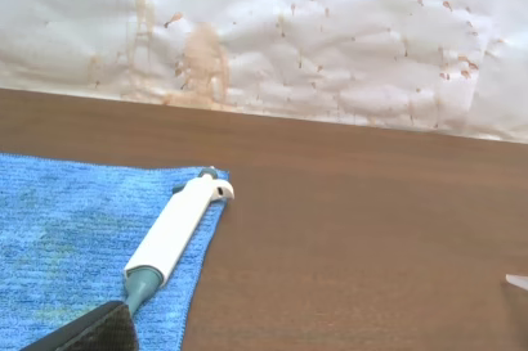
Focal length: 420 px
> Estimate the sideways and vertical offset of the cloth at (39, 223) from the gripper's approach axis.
The gripper should go 25 cm to the left and 12 cm down.
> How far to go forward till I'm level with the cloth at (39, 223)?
21 cm ahead.
